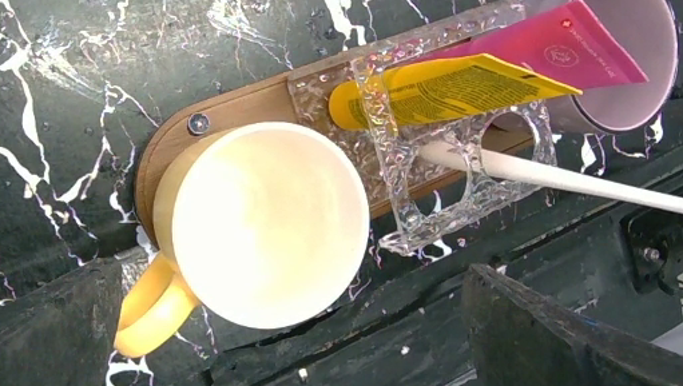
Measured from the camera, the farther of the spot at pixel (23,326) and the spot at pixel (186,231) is the spot at pixel (186,231).
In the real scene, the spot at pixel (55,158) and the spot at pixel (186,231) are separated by 0.14 meters, point to point.
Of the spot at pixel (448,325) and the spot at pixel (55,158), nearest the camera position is the spot at pixel (55,158).
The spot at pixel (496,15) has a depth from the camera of 0.29 meters.
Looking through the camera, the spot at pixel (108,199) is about 0.32 meters away.
